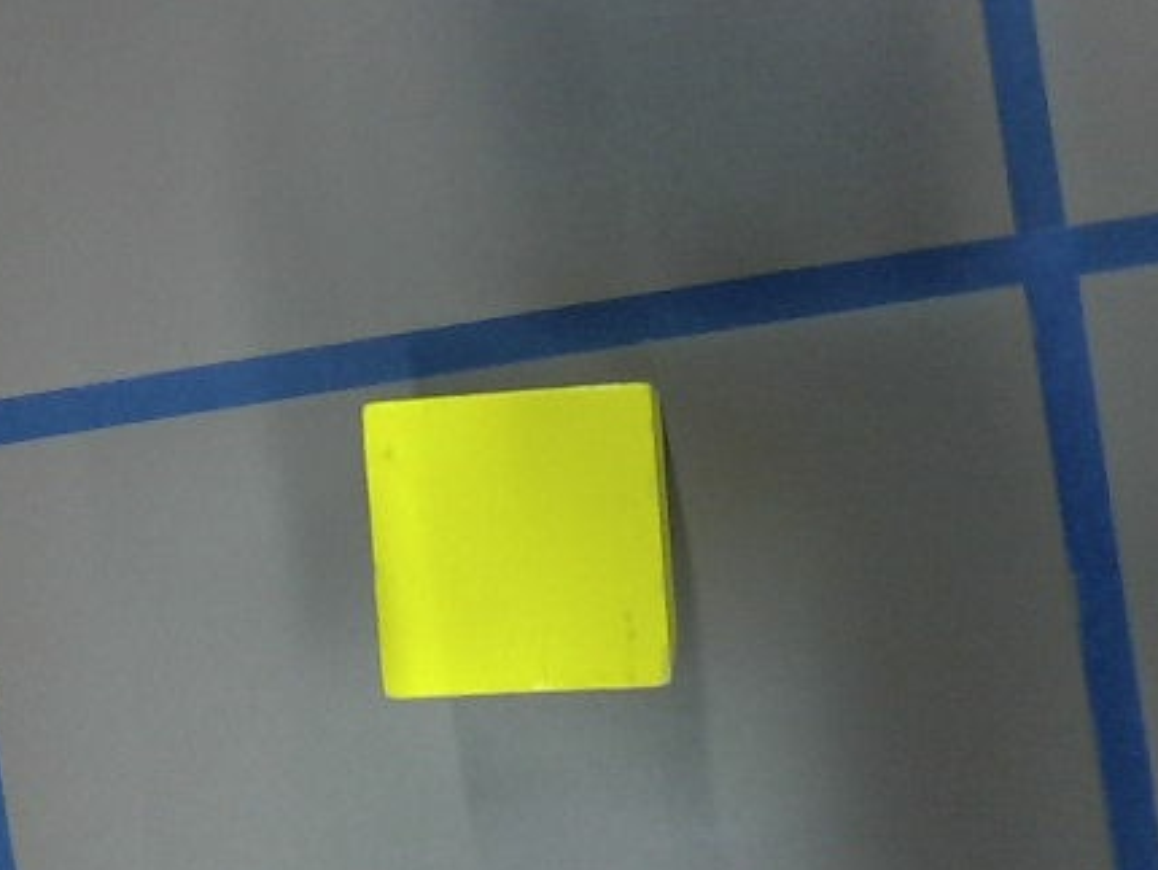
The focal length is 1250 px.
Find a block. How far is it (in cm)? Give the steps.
Pixel: (518, 499)
Endpoints: (510, 391), (531, 689)
Span in the image = √((531 - 510)² + (689 - 391)²) = 299 px
True span ≈ 5.0 cm
Distance from the camera = focal length · true span / span in the image = 1250 · 5.0 / 299 = 20.9 cm
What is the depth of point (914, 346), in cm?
25.0
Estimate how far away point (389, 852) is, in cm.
26.2
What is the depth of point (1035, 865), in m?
0.248
